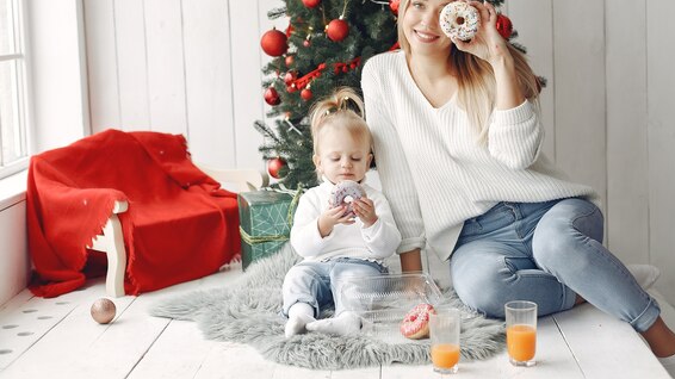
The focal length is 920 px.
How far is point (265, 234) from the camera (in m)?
2.87
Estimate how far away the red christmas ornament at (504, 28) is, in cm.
269.7
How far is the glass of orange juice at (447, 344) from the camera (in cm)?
200.2
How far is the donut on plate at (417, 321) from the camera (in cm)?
223.0
